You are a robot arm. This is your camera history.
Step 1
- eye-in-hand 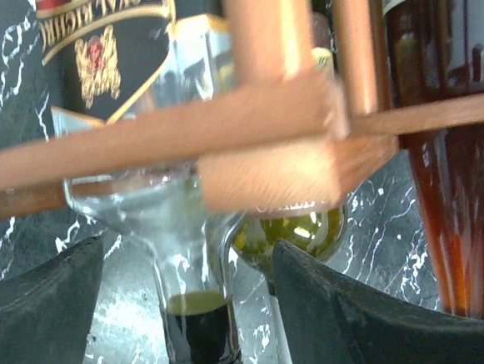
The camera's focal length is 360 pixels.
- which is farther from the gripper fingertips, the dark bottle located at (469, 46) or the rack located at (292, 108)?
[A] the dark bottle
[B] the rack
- A
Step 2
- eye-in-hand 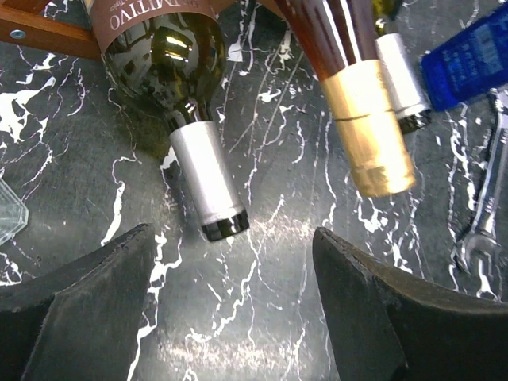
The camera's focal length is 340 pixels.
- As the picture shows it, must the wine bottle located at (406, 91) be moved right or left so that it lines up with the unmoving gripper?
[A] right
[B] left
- B
